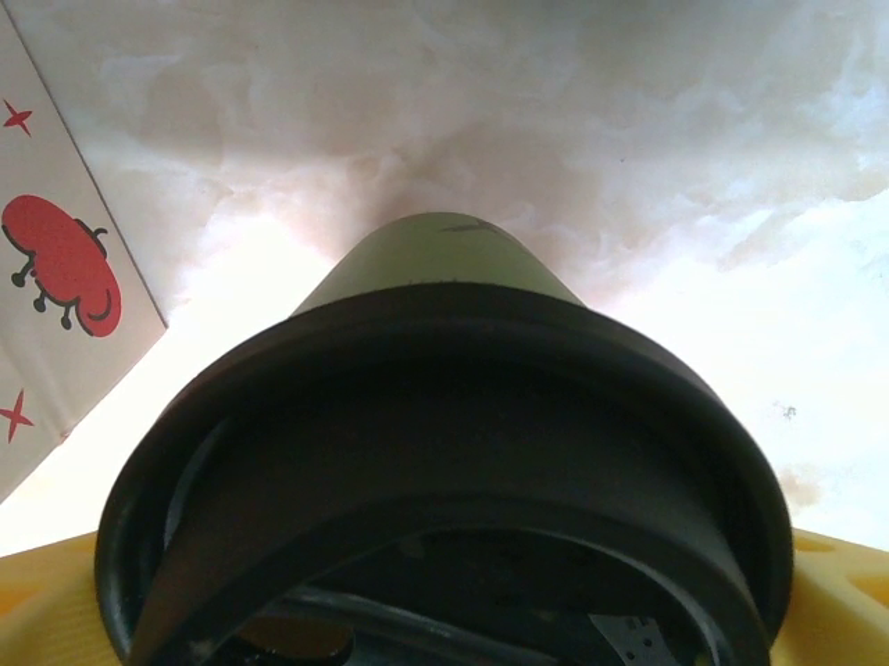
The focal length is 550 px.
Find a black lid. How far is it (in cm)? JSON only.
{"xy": [461, 472], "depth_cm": 4.9}
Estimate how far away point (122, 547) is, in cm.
6.6
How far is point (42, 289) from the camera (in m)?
0.125
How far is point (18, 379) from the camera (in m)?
0.113
